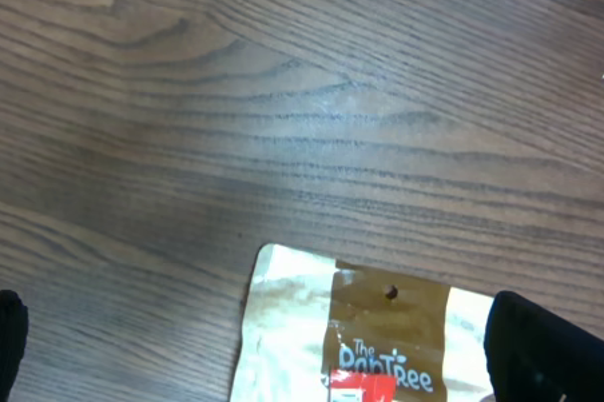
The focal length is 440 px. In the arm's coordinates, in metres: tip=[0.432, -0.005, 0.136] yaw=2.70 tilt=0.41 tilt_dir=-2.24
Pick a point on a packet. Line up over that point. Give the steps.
Packet: at (338, 315)
Going straight down, the gripper lands at: (224, 208)
Error right in the picture ~ 0.064 m
Error up in the picture ~ -0.061 m
Picture right, in the arm's axes = (cos(yaw), sin(yaw)) = (cos(2.70), sin(2.70)) = (-0.904, 0.427)
Picture up, in the arm's axes = (-sin(yaw), cos(yaw)) = (-0.427, -0.904)
Move = error right * picture right + error up * picture up = 0.064 * (-0.904, 0.427) + (-0.061) * (-0.427, -0.904) = (-0.032, 0.082) m
New position = tip + move = (0.432, -0.005) + (-0.032, 0.082) = (0.400, 0.077) m
Length of the move = sqrt((-0.032)**2 + 0.082**2) = 0.088 m
Lined up to begin with (within 0.02 m)? 0.088 >= 0.02, so no
